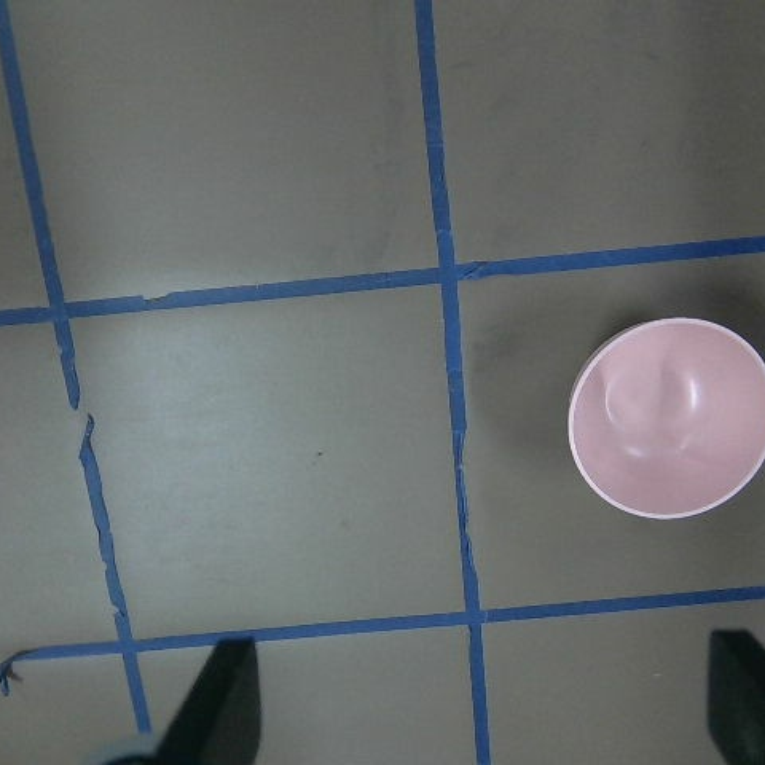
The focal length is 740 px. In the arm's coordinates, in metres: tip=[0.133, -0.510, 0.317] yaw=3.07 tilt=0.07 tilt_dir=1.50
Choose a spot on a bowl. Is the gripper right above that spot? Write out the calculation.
Bowl: at (673, 405)
Going straight down, the gripper lands at: (443, 384)
Gap right in the image ≈ 0.147 m
Gap up in the image ≈ -0.017 m
Image right, in the arm's axes = (cos(yaw), sin(yaw)) = (cos(3.07), sin(3.07)) = (-0.997, 0.072)
Image up, in the arm's axes = (-sin(yaw), cos(yaw)) = (-0.072, -0.997)
Move = gap right × image right + gap up × image up = 0.147 × (-0.997, 0.072) + (-0.017) × (-0.072, -0.997) = (-0.145, 0.028) m
New position = tip + move = (0.133, -0.510) + (-0.145, 0.028) = (-0.012, -0.482) m
Length of the move = √((-0.145)² + 0.028²) = 0.148 m
Lined up (within 0.02 m)? 0.148 ≥ 0.02, so no
